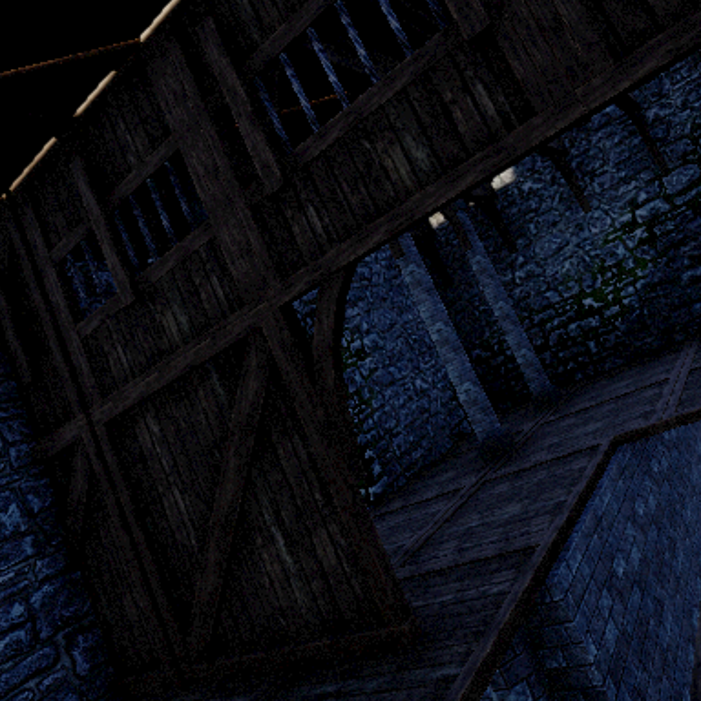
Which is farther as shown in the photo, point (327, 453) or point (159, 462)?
point (159, 462)

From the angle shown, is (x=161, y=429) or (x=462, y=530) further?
(x=462, y=530)

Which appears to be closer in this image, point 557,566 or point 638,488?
point 557,566

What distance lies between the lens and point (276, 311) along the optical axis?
5.06 meters

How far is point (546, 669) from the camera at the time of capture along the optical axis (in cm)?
553

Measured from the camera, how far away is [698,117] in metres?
12.4

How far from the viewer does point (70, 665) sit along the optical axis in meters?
7.34

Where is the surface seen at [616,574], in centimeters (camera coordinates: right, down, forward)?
(284, 233, 631)

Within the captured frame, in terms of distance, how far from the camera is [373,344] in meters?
13.9

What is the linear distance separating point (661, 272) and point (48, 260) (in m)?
13.0

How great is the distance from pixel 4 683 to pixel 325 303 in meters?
5.44

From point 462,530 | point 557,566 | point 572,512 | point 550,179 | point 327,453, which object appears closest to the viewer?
point 327,453

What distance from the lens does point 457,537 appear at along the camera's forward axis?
744 cm

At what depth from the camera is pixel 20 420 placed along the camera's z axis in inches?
308

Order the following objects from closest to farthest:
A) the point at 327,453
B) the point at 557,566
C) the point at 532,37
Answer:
the point at 532,37, the point at 327,453, the point at 557,566

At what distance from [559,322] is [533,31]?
12.9m

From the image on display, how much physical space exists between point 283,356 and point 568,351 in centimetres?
1215

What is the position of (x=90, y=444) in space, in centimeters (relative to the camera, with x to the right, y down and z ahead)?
(-286, 99, 699)

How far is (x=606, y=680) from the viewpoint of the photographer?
533 centimetres

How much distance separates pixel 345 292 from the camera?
476 centimetres

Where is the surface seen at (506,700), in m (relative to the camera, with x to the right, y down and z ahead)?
(1.35, 2.91, 5.25)

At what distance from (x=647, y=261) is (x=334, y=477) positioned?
1198 centimetres

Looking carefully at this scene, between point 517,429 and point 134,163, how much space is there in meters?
9.28
